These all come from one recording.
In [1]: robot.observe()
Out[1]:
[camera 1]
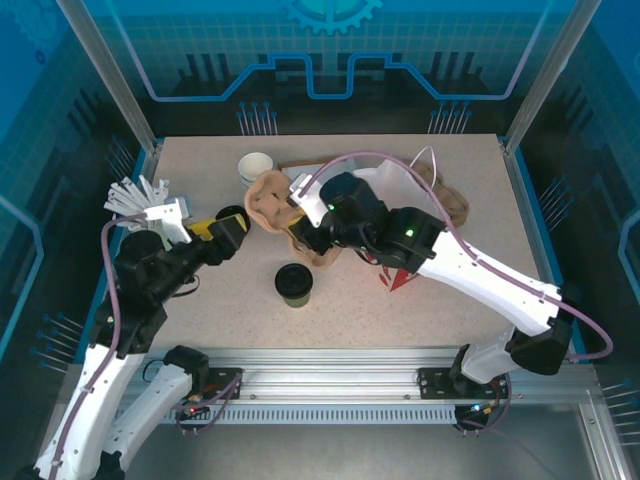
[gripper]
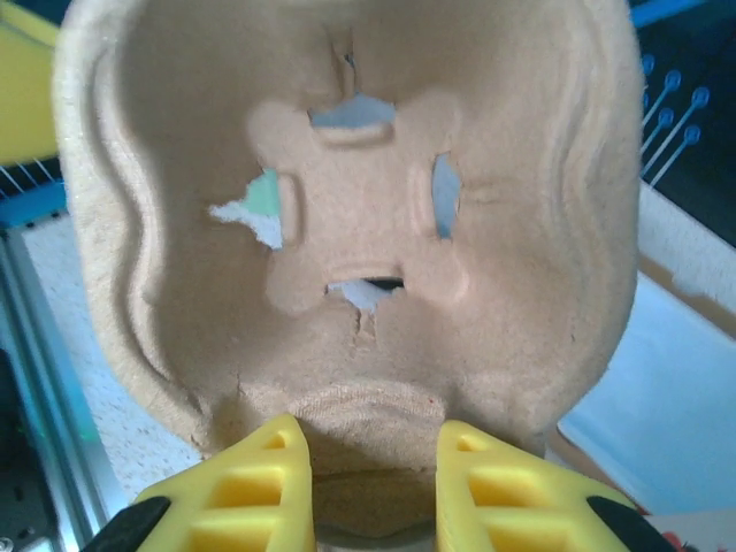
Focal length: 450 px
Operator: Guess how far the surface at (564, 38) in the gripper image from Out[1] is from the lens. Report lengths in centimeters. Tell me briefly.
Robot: It's roughly 8.0 cm from the lens.
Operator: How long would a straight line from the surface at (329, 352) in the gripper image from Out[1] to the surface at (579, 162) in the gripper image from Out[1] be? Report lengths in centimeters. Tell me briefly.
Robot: Around 6.6 cm.
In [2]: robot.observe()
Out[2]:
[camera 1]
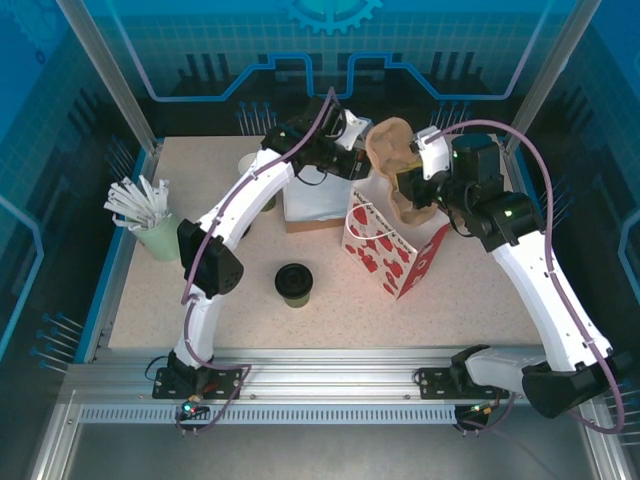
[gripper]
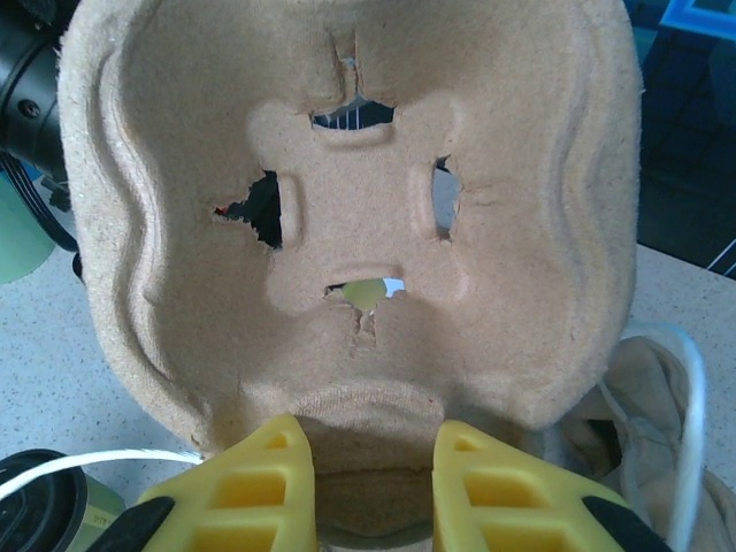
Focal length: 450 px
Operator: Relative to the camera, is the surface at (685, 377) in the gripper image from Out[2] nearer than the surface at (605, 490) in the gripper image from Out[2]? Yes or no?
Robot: no
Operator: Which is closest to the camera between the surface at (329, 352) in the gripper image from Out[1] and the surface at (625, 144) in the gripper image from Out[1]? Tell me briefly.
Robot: It looks like the surface at (625, 144) in the gripper image from Out[1] is nearer.
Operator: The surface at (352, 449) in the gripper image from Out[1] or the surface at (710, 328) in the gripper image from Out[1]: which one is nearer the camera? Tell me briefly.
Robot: The surface at (352, 449) in the gripper image from Out[1] is the nearer one.
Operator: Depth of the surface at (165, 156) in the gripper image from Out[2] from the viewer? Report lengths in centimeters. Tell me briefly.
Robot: About 8.7 cm from the camera.
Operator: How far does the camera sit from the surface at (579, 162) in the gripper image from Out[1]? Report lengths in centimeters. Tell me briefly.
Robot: Somewhere near 8.3 cm.
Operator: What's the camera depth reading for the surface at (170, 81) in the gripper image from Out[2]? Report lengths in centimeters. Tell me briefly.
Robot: Maybe 8.4 cm.
